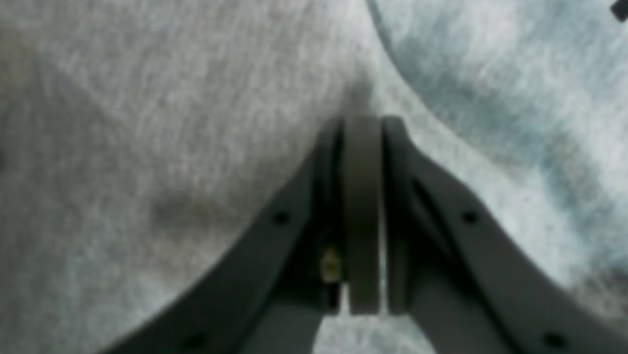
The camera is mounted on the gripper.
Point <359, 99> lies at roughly 14.1 cm from the camera.
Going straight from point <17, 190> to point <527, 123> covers 16.0 cm.
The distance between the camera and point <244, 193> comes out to 15.1 cm.
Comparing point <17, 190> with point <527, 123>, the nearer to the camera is point <527, 123>.
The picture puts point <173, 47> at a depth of 15.1 cm.
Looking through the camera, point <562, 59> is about 13.4 cm away.
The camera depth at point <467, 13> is 13.9 cm.
